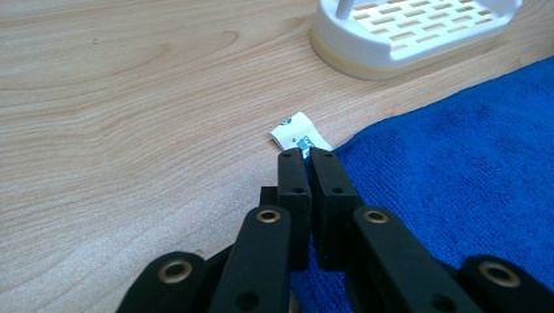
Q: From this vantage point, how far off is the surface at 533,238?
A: 11.9cm from the camera.
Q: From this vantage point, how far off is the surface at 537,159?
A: 14.4cm from the camera.
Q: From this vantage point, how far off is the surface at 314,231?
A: 8.6cm from the camera.
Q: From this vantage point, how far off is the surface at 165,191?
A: 11.3cm from the camera.
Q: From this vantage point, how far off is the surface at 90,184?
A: 11.0cm from the camera.
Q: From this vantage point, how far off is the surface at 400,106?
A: 16.2cm from the camera.
